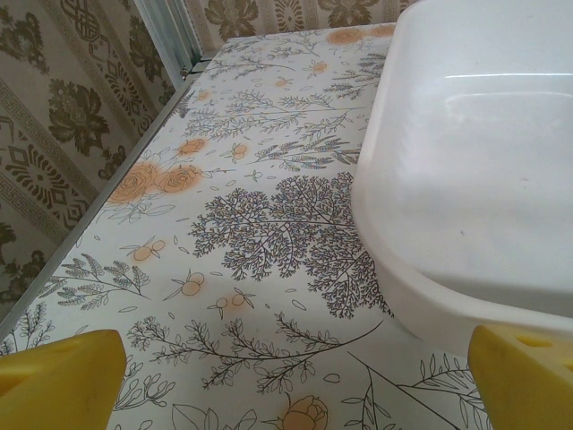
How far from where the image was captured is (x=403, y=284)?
104 mm

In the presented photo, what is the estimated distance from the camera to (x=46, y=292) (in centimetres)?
21.5

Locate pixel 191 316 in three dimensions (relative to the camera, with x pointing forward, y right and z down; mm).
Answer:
(185, -52, 54)

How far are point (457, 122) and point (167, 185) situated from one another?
0.703 ft

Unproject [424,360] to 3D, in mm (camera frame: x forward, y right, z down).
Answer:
(149, 58, 62)

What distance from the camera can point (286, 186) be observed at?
0.236m

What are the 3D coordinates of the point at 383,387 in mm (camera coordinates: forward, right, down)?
(145, 39, 72)

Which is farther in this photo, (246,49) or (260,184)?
(246,49)

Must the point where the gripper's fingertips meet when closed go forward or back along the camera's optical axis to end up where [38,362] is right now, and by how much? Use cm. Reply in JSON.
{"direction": "back", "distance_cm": 2.1}

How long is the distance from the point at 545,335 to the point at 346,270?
109 mm

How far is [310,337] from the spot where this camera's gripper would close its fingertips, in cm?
7.6

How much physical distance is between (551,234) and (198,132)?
0.260 metres

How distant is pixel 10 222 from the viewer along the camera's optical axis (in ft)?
0.901

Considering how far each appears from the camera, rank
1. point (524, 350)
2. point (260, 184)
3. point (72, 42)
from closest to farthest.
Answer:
point (524, 350) → point (260, 184) → point (72, 42)

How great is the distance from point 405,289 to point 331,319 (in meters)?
0.070

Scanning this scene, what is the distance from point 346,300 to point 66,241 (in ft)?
0.724

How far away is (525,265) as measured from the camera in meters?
0.165

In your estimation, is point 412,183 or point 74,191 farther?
point 74,191

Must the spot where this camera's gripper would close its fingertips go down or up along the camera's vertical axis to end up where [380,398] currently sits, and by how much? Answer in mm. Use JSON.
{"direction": "down", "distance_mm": 41}

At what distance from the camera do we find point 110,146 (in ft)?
1.208

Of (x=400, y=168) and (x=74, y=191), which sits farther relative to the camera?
(x=74, y=191)

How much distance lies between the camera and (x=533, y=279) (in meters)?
0.160

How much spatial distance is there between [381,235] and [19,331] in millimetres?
214

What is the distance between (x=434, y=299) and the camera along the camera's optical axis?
99mm

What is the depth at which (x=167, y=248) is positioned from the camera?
0.722 ft

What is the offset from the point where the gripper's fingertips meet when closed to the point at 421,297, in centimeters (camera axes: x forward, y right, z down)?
(0.8, 3.7, -1.0)

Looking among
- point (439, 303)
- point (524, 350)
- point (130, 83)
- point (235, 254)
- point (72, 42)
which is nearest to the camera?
point (524, 350)
